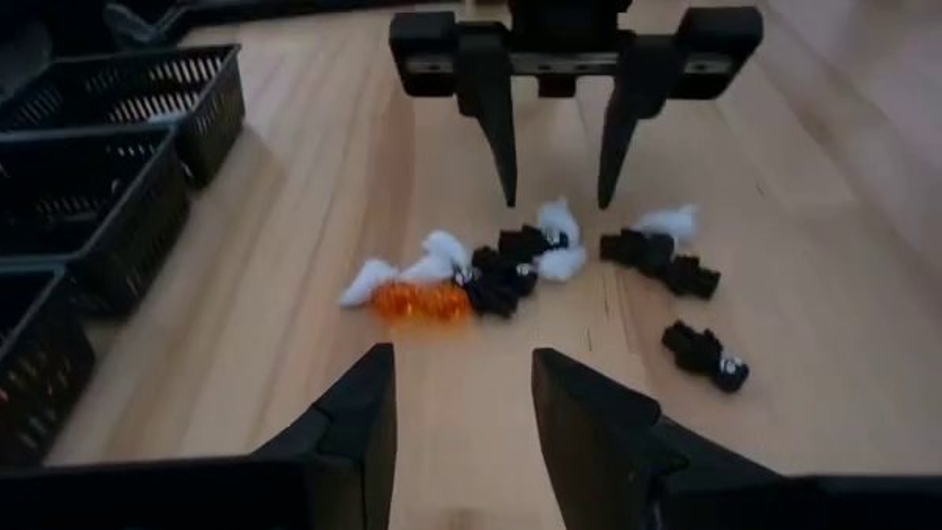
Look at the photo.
1. To center the gripper on the dark bin at <18, 359>, go left or right?
left
2. The gripper tips — how far from the black basket at <174, 85>? No need to be exact. Spell it out.
fifteen inches
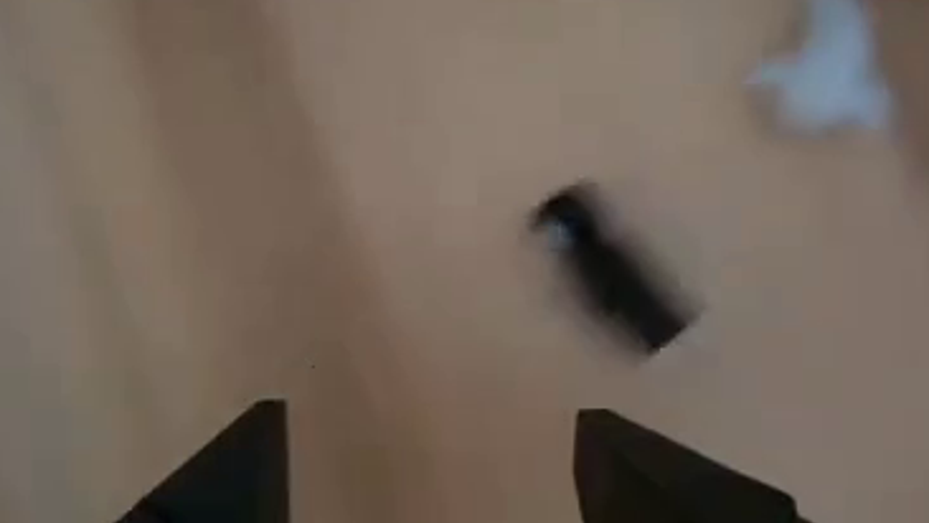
3. To center the gripper on the white ghost, go left or right?
right
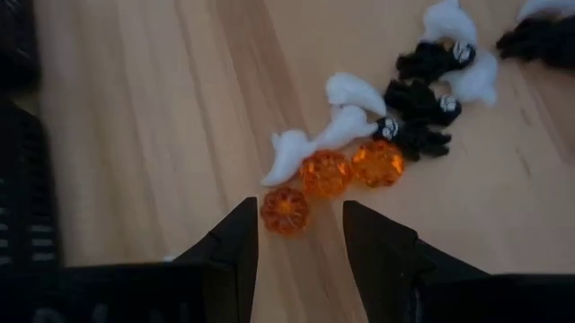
4. To center the gripper on the white ghost at <350, 91>, go left or right?
right
